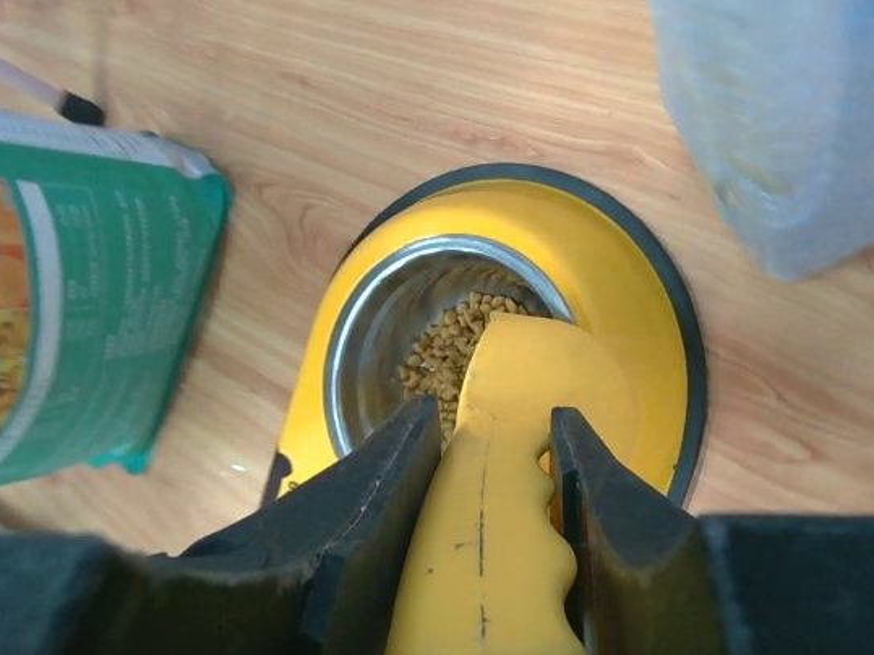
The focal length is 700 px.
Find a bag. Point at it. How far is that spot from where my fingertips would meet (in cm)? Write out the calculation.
Where the fingertips would meet: at (493, 417), depth ≈ 14.9 cm
Bag: at (34, 227), depth ≈ 31.6 cm
Forward = object depth - fingertip depth = 31.6 - 14.9 = 16.7 cm
Right of the fingertips ≈ -21.7 cm
Down from the fingertips ≈ -6.6 cm
Straight-line distance = √(forward² + right² + down²) = √(16.7² + (-21.7)² + (-6.6)²) = 28.2 cm
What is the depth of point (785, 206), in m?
0.20
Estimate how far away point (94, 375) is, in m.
0.36
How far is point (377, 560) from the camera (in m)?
0.08
